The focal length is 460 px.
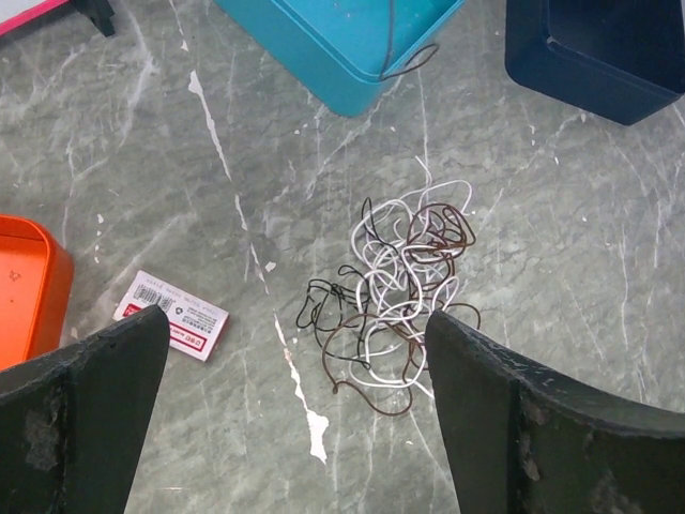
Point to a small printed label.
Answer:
[172, 313]

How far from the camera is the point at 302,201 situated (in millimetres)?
383

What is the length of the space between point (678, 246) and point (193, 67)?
536 mm

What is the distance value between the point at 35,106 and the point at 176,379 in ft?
0.743

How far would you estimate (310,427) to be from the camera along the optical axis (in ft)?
1.117

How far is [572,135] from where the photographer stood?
514mm

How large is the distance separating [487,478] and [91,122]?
35.9 centimetres

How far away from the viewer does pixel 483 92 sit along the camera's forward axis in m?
0.484

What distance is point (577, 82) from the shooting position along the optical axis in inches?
19.38

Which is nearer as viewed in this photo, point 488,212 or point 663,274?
point 488,212

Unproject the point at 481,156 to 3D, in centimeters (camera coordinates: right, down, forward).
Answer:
(13.5, -9.8, 46.1)

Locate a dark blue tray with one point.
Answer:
[600,54]

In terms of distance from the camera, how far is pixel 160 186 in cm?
34.5

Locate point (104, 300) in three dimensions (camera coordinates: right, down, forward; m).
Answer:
(-0.167, 0.030, 0.312)

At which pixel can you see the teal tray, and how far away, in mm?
[333, 84], 388 mm

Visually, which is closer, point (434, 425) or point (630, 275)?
point (434, 425)

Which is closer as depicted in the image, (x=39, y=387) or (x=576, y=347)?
(x=39, y=387)

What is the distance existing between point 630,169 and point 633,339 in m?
0.193

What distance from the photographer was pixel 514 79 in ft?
1.649

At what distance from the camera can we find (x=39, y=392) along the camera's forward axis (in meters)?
0.076
